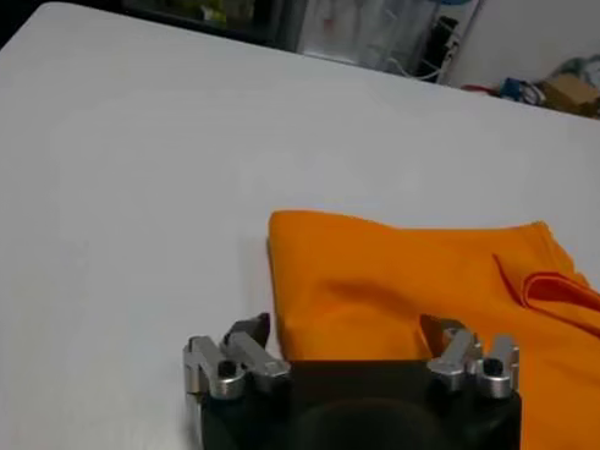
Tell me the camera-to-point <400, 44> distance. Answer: 2.028 m.
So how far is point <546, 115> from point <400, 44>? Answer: 1.532 m.
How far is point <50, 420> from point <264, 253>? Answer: 0.142 m.
